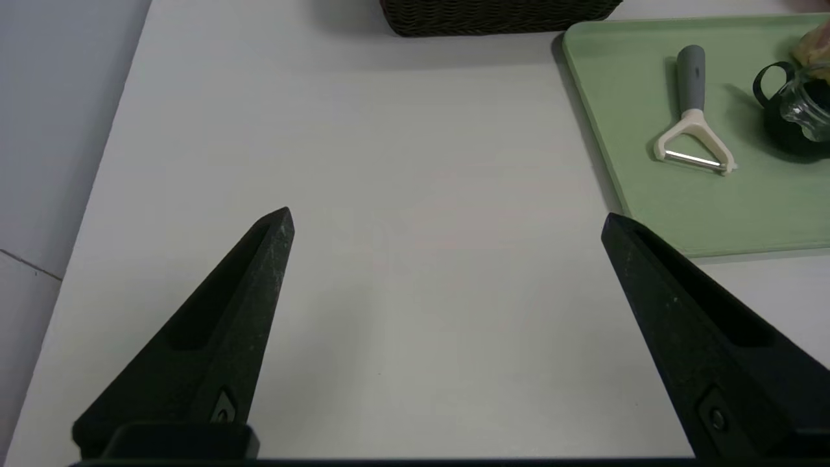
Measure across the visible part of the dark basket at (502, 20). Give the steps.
Physical size ≈ 22.5 cm
Edges: (386, 18), (604, 18)
Size in the image = 604 - 386 = 218 px
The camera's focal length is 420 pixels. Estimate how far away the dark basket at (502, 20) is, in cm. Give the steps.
Distance = focal length · physical size / size in the image = 420 · 22.5 / 218 = 43.3 cm
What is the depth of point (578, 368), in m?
0.28
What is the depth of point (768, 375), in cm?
6.9
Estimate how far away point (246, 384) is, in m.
0.09
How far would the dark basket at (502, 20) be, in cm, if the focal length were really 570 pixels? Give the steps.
Distance = focal length · physical size / size in the image = 570 · 22.5 / 218 = 58.8 cm
